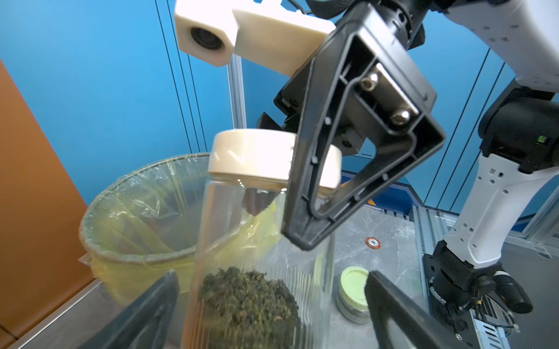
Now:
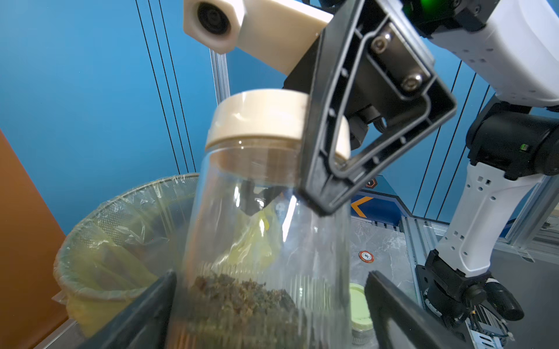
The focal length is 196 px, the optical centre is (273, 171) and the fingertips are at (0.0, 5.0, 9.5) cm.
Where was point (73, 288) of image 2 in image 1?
[96, 250]
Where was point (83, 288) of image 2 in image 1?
[105, 251]
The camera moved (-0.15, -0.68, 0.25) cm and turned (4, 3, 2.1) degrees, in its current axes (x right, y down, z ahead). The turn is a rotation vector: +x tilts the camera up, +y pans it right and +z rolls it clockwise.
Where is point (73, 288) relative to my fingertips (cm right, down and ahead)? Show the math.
Same point in image 1: (96, 250)
Lens distortion: small, but non-square pixels can throw off triangulation
Estimated depth ≈ 20.5 cm
Right of the camera ≈ -21.0 cm
Down from the camera ≈ 11.5 cm
From the fingertips = (right, down, depth) - fingertips = (-21.0, 11.5, 20.5) - (0.0, 5.0, 9.5) = (-21.0, 6.5, 11.0) cm
Would closing now pinch that exact spot? no
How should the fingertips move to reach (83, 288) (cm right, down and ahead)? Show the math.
Same point in image 1: (105, 251)
Lens distortion: small
Without the rotation = (105, 251) rotated by (-4, -3, -2.1) degrees = (84, 279)
Parallax in y = 279 - 288 = -9 px, too small to triangulate
Estimated depth ≈ 20.3 cm
Right of the camera ≈ -19.8 cm
Down from the camera ≈ 11.5 cm
From the fingertips = (right, down, depth) - fingertips = (-19.8, 11.5, 20.3) - (0.0, 5.0, 9.5) = (-19.8, 6.5, 10.8) cm
Would closing now pinch that exact spot? no
